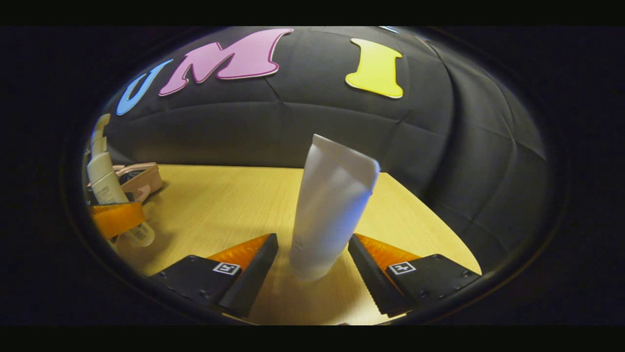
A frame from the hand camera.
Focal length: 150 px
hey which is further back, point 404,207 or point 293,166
Point 293,166
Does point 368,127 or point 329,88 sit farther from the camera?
Point 368,127
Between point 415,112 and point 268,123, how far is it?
43.6 centimeters
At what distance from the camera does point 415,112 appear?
29.7 centimeters
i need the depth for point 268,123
32.6 centimeters
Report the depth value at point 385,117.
32.0 centimeters
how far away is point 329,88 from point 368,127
15.6 centimeters
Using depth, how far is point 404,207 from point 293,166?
32.5 centimeters
